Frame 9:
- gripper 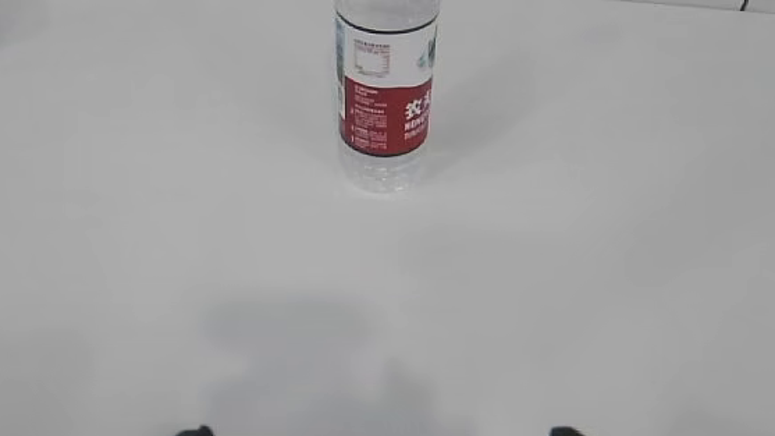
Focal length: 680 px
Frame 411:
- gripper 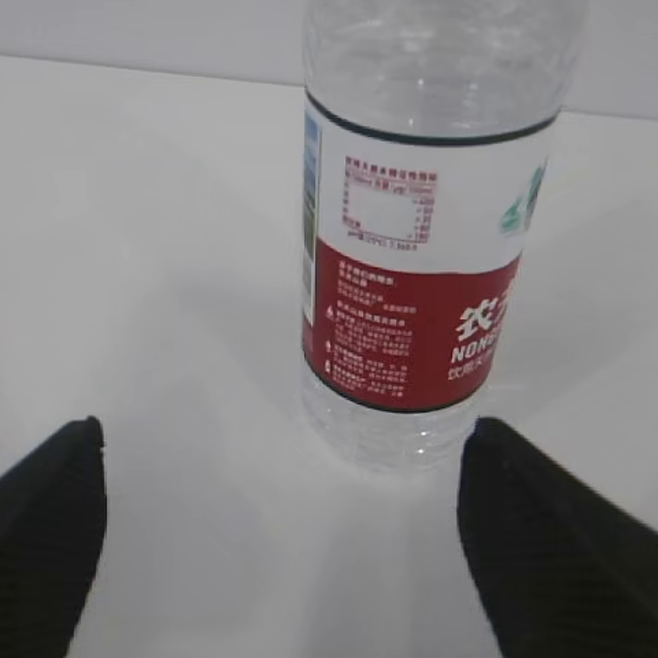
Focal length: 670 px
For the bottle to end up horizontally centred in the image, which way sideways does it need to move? Left
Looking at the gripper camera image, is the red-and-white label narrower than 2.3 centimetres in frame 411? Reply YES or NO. NO
